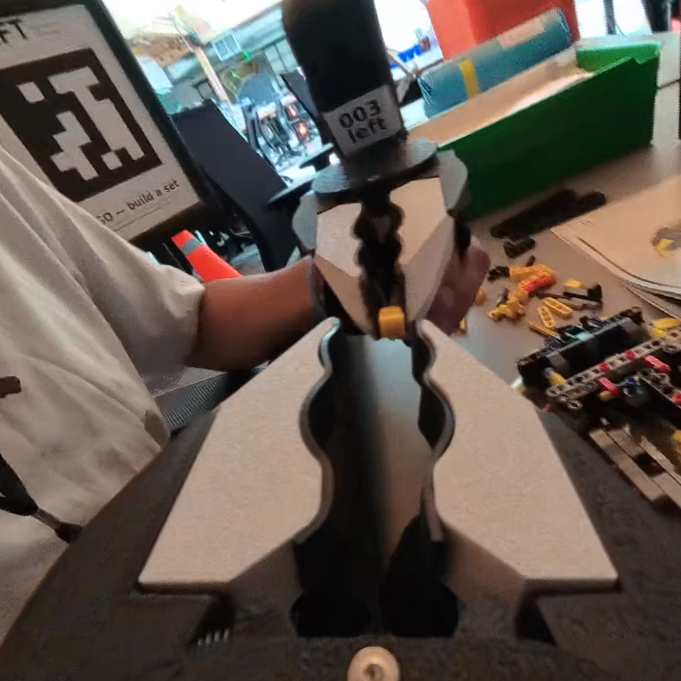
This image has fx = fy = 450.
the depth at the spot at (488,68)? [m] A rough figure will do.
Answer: 1.14
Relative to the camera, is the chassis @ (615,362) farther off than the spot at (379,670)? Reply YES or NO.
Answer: YES
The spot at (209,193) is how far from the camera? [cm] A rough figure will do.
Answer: 76
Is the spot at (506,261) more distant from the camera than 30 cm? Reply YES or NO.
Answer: YES
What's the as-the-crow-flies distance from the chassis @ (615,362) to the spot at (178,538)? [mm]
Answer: 251
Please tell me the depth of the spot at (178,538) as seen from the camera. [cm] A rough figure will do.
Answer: 7
